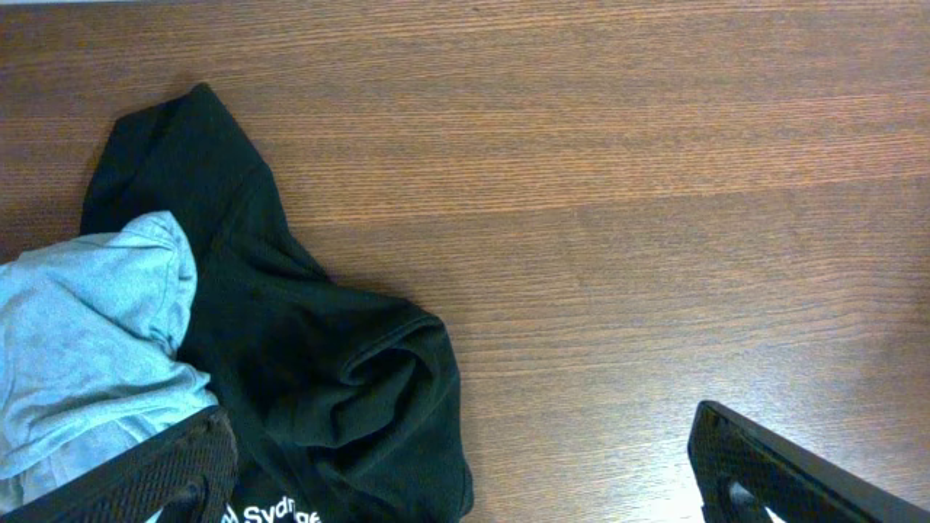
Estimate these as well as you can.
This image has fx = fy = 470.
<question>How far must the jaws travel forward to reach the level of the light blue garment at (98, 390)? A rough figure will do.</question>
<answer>The light blue garment at (98, 390): 11 centimeters.</answer>
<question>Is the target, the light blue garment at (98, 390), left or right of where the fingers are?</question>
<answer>Left, that's it.</answer>
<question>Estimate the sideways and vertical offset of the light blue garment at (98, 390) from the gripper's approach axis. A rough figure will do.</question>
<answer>Move the gripper 19 centimeters to the left and 9 centimeters down.</answer>
